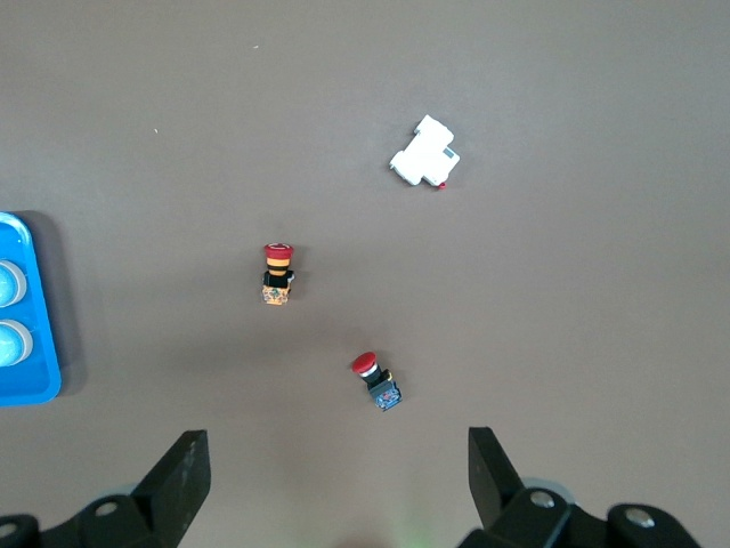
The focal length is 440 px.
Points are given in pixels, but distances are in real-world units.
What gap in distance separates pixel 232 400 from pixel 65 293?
0.897 feet

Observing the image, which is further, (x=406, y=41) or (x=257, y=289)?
(x=257, y=289)

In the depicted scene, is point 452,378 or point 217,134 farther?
point 452,378

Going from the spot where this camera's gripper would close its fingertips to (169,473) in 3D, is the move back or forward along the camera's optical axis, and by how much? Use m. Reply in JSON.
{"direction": "back", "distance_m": 0.044}

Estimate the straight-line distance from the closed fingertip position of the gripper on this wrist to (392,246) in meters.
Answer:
0.451

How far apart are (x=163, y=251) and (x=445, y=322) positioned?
400 mm

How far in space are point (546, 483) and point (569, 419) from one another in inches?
4.34

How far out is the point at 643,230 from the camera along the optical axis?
59.9 cm

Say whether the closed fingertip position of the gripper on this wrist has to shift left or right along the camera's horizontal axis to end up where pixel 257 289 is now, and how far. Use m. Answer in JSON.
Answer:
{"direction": "left", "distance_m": 0.142}

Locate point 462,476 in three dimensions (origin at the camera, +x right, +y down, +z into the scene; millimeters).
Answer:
(145, 306, 670)

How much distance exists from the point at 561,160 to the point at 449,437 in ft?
1.388

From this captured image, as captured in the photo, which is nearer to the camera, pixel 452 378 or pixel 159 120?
pixel 159 120

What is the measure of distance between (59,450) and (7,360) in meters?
0.163

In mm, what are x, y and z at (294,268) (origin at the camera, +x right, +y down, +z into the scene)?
(-99, -10, 605)

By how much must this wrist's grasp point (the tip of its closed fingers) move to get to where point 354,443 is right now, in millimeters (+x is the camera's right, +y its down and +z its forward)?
(-9, 190, 493)

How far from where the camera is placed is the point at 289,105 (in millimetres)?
563

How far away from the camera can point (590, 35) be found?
0.549 metres

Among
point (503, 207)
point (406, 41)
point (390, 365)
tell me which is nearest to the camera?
point (406, 41)

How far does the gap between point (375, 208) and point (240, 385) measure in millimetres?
319

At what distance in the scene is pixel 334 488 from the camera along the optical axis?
0.671 m

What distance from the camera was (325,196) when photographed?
1.924 feet

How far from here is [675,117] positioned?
0.570 meters

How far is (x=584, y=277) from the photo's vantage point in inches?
24.07

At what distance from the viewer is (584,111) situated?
56.7 centimetres

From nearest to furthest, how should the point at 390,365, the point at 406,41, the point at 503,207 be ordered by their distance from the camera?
1. the point at 406,41
2. the point at 503,207
3. the point at 390,365

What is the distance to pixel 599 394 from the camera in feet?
2.119

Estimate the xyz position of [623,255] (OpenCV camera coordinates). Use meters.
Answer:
(0.353, -0.029, 0.606)
